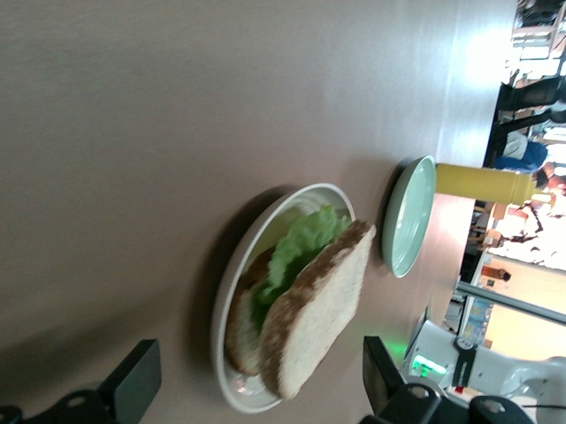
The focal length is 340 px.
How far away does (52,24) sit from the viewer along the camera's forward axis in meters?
0.135

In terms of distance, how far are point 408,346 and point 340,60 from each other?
2.682 ft

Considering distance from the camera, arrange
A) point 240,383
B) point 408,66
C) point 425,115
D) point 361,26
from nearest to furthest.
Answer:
point 240,383 → point 361,26 → point 408,66 → point 425,115

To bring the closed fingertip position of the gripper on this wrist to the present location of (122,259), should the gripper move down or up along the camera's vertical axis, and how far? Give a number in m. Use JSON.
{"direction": "up", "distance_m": 0.039}

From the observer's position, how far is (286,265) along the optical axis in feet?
0.842

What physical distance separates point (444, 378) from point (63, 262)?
965 mm

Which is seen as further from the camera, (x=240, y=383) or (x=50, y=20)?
(x=240, y=383)

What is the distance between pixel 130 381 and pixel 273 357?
0.107 metres

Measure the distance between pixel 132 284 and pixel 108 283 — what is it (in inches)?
0.55

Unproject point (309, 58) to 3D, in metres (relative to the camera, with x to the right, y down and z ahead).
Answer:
(0.019, -0.126, 0.274)

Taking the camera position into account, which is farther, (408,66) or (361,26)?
(408,66)

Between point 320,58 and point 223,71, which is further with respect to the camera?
point 320,58

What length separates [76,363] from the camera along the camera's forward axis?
173 millimetres

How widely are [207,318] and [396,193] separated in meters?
0.333

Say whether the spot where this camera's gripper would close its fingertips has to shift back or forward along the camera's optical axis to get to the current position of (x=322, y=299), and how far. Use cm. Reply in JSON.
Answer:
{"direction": "forward", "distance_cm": 6.6}

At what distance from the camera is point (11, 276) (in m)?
0.142

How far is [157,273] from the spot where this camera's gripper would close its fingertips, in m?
0.081

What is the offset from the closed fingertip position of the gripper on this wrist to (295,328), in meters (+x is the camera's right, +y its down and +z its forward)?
(0.016, 0.006, 0.045)

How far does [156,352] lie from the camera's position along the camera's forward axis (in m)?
0.147

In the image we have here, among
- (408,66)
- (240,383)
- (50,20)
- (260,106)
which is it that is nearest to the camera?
(50,20)

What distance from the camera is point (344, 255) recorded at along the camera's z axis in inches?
9.66

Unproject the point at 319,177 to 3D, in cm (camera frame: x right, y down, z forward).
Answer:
(3.2, -3.7, 32.8)

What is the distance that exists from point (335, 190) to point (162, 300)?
0.556 ft

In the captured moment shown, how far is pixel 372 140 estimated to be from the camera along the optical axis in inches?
16.13

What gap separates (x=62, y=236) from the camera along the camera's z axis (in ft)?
0.507

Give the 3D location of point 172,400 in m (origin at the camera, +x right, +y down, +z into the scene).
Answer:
(-0.078, 0.128, 0.235)

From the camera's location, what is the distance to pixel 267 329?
0.706ft
